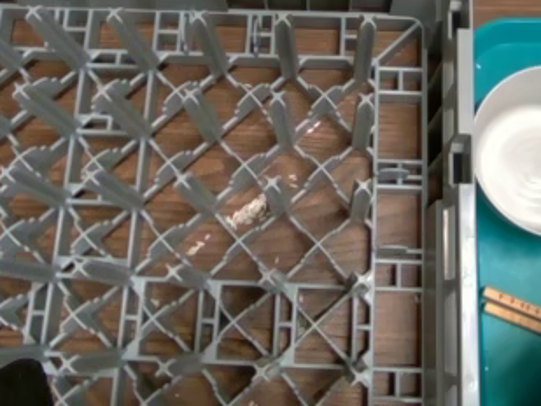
Range to point (140, 237)? Answer in m. Number only.
0.407
What's the depth to point (449, 401)? Answer in m. Number only.
0.306
Looking at this photo, is point (70, 32) farther from the camera than point (274, 335)?
yes
